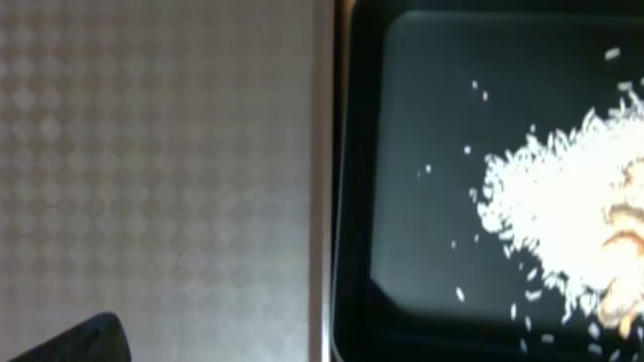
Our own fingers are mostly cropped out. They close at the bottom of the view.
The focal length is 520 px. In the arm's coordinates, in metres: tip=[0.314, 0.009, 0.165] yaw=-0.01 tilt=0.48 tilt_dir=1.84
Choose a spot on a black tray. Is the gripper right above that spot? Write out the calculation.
Black tray: at (511, 31)
Where the gripper would land: (422, 245)
Error right in the picture ≈ 0.044 m
Error up in the picture ≈ 0.106 m
Picture right, in the arm's axes = (cos(yaw), sin(yaw)) = (cos(-0.01), sin(-0.01)) = (1.000, -0.010)
Picture up, in the arm's axes = (-sin(yaw), cos(yaw)) = (0.010, 1.000)
Move = error right × picture right + error up × picture up = 0.044 × (1.000, -0.010) + 0.106 × (0.010, 1.000) = (0.045, 0.106) m
Target = tip + move = (0.314, 0.009) + (0.045, 0.106) = (0.359, 0.115) m
Length of the move = √(0.045² + 0.106²) = 0.115 m
Lined up (within 0.02 m)? 0.115 ≥ 0.02, so no
